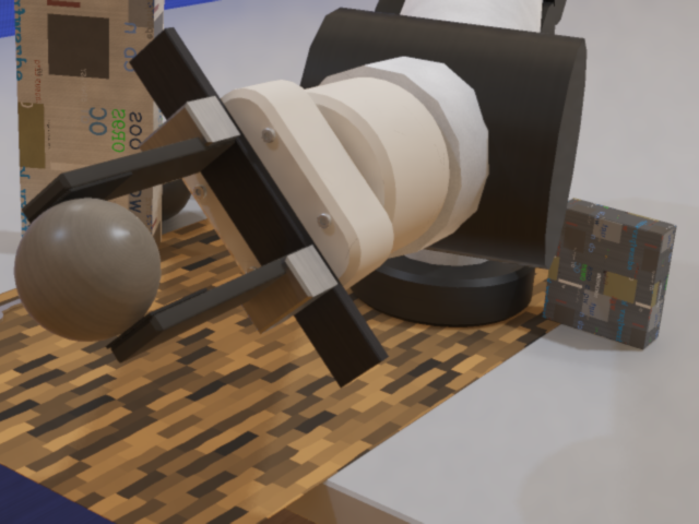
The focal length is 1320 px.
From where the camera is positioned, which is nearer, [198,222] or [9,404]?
[9,404]

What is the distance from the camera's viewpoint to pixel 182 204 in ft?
3.32

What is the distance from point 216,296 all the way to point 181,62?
3.75 inches

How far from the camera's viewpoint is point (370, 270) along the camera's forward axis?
1.490ft

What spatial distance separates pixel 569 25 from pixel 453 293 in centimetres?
106.9

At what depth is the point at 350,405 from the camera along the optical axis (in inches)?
30.33

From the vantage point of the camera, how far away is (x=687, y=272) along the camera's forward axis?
100.2cm

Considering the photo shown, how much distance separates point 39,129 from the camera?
3.008ft

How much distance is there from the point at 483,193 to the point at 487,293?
1.145ft

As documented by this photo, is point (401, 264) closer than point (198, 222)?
Yes

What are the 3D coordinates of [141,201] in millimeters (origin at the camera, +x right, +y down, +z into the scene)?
(-147, -43, 934)

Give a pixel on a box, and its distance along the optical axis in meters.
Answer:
[609,273], 0.864 meters

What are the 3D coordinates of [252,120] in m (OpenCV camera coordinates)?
(-0.032, -0.047, 0.440)

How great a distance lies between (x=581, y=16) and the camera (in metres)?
1.91

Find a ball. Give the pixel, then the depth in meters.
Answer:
[86, 270], 0.348 meters

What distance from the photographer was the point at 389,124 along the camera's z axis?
1.534 feet

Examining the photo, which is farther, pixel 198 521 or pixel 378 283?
pixel 378 283

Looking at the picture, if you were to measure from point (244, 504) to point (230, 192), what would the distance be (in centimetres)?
26.7

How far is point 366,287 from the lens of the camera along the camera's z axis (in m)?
0.90
